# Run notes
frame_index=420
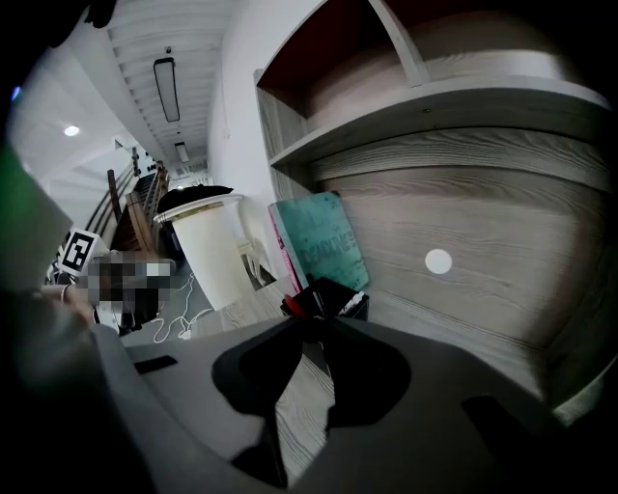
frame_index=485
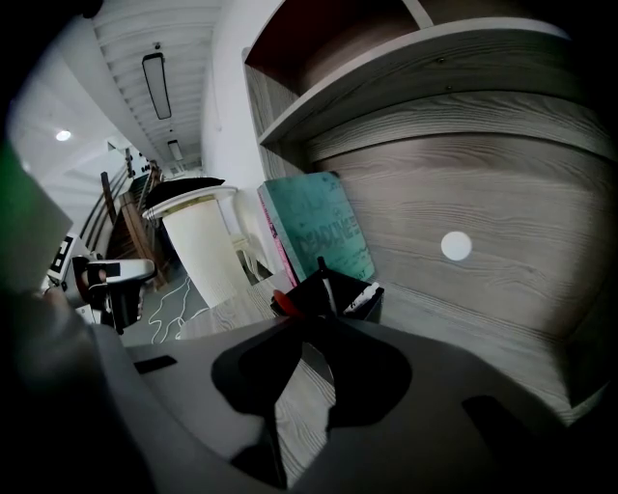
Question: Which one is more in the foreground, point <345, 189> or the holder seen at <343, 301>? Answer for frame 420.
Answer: holder seen at <343, 301>

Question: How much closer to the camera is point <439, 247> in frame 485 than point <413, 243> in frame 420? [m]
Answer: 0.047

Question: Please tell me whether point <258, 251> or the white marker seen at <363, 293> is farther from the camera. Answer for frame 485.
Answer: point <258, 251>

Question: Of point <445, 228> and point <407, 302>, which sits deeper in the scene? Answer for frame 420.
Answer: point <407, 302>

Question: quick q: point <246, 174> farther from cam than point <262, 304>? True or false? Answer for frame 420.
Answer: True.

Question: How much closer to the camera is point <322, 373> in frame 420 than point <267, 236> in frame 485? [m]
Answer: 0.693

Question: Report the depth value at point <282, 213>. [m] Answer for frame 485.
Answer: 0.222

